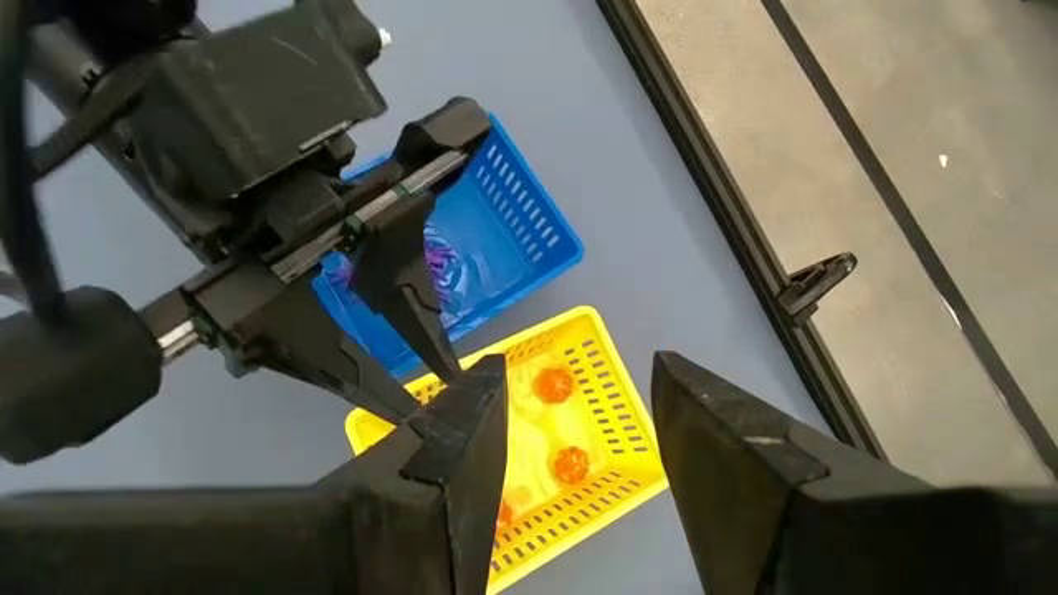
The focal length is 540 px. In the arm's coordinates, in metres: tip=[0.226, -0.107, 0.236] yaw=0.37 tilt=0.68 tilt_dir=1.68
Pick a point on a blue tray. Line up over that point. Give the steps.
Blue tray: at (495, 215)
Spot straight below the gripper: (461, 434)
Error right in the image ≈ 0.018 m
Error up in the image ≈ 0.148 m
Image right, in the arm's axes = (cos(yaw), sin(yaw)) = (cos(0.37), sin(0.37)) = (0.932, 0.362)
Image up, in the arm's axes = (-sin(yaw), cos(yaw)) = (-0.362, 0.932)
Move = error right * image right + error up * image up = 0.018 * (0.932, 0.362) + 0.148 * (-0.362, 0.932) = (-0.037, 0.144) m
Goal = tip + move = (0.226, -0.107) + (-0.037, 0.144) = (0.189, 0.037) m
Distance to move = sqrt((-0.037)^2 + 0.144^2) = 0.149 m
Already lined up (within 0.02 m)? 0.149 >= 0.02, so no
